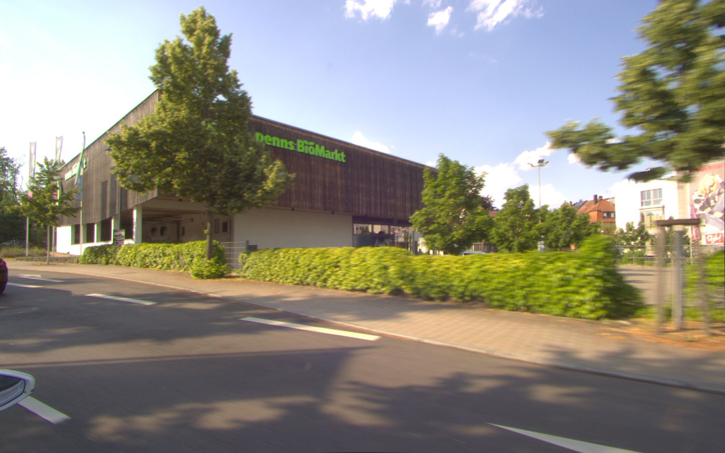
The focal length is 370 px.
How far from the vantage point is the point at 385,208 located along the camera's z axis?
3281cm

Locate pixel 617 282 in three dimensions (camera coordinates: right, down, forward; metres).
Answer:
(4.35, 0.81, 6.34)

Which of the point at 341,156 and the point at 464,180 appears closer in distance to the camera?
the point at 464,180

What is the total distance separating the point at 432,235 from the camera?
62.6ft

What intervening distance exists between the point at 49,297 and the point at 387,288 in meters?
8.58

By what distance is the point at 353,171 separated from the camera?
29.9 metres

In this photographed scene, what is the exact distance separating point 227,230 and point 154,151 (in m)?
16.8

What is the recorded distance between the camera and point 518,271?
7.05 metres

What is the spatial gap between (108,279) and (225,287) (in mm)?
5702

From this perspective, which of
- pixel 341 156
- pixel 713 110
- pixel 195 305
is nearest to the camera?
pixel 713 110

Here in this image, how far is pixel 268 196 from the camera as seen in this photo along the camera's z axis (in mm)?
11331

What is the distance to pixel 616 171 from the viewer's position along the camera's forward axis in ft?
19.2

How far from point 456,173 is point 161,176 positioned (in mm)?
12799

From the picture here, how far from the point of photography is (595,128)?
18.9ft

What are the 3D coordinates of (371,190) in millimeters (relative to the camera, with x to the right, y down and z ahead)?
(738, -3532, 31511)

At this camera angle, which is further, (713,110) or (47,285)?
(47,285)

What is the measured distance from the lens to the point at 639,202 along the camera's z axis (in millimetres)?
59903

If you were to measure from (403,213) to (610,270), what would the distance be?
1125 inches

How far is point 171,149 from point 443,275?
28.8ft

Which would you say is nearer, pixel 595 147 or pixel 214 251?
pixel 595 147

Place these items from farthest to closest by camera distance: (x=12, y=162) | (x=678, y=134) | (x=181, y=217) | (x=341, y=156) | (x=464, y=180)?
(x=12, y=162)
(x=181, y=217)
(x=341, y=156)
(x=464, y=180)
(x=678, y=134)

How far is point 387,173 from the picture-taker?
33236mm

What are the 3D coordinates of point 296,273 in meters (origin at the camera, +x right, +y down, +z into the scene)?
(-1.95, 1.13, 10.98)
